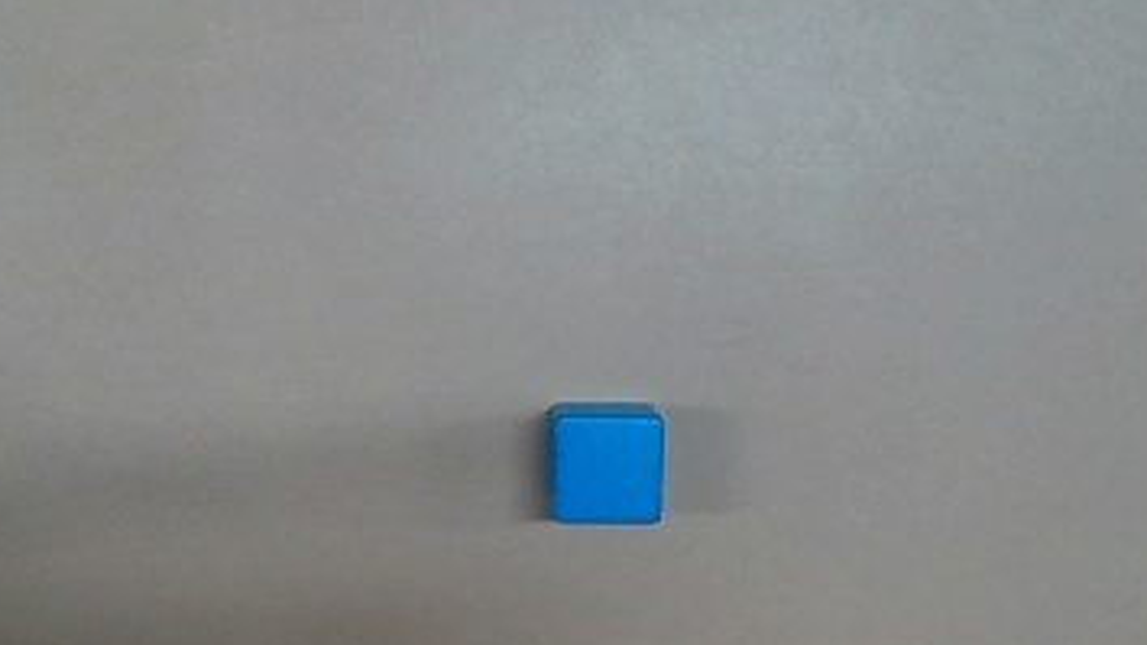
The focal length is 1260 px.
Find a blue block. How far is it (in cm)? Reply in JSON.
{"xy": [607, 445], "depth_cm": 56.4}
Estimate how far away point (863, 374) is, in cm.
60.6
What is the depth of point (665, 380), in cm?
60.7
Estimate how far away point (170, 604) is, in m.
0.63
